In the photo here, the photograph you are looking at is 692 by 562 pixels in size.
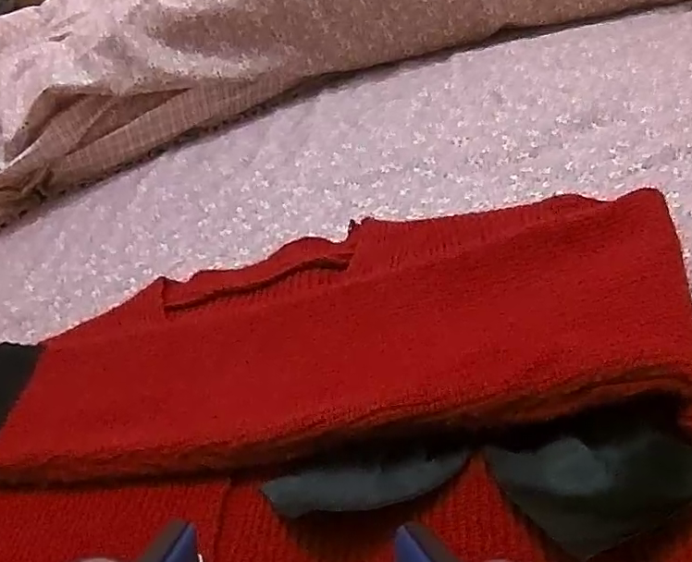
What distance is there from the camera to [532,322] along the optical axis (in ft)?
0.946

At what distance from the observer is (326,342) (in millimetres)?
331

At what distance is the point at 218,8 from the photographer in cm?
68.8

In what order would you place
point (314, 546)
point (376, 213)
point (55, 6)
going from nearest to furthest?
point (314, 546) → point (376, 213) → point (55, 6)

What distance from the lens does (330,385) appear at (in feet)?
0.976

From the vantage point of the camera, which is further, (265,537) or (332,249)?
(332,249)

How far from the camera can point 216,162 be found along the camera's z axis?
655 mm

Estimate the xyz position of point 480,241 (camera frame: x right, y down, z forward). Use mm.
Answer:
(69, -21, 349)

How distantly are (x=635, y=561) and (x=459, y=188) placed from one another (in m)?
0.308

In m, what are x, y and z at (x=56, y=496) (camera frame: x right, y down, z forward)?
(-0.140, 0.102, 0.300)

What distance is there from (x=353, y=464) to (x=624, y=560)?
0.111m

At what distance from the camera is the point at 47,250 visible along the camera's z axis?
626 millimetres

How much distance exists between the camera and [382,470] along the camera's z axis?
0.256m

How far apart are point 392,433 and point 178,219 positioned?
1.193 ft

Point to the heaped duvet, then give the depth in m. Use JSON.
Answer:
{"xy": [284, 12], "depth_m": 0.688}

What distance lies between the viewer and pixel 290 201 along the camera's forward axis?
52.9cm

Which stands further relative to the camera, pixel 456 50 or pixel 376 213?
pixel 456 50

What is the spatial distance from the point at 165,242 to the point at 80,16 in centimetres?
77.2
